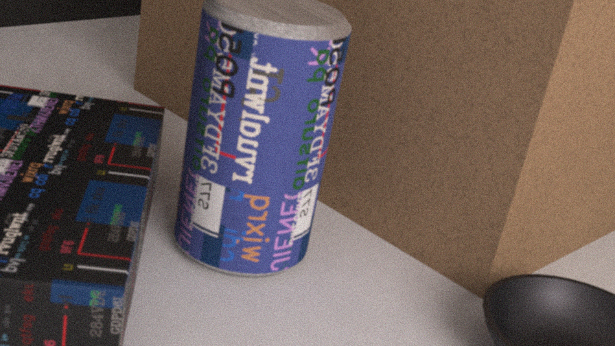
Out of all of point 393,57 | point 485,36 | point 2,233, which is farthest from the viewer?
point 393,57

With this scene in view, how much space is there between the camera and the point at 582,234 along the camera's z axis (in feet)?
1.547

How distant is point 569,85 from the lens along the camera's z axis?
1.238ft

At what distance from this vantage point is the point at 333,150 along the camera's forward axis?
46.0 centimetres

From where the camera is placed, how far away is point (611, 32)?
1.267 ft

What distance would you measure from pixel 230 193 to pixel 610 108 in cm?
20.2

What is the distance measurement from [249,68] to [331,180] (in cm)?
13.8

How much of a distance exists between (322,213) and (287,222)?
8.6 centimetres

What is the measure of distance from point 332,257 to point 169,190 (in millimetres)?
101

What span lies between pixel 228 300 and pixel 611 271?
0.223 metres

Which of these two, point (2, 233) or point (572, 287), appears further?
point (572, 287)

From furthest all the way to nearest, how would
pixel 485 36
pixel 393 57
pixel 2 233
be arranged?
pixel 393 57
pixel 485 36
pixel 2 233

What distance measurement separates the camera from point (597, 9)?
0.366 metres

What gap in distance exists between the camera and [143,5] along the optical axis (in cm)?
55.9

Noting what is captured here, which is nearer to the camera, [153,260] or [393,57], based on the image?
[153,260]

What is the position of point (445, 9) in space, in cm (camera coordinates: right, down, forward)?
(6.5, -7.7, 39.2)

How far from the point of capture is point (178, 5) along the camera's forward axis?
53.3 cm

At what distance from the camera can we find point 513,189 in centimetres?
38.4

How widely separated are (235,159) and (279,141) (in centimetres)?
2.1

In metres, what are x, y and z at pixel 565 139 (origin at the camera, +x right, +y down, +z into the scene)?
(0.125, -0.016, 0.400)

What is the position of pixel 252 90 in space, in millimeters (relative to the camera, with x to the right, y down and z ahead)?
(-23, -34, 345)

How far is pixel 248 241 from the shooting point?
0.374m
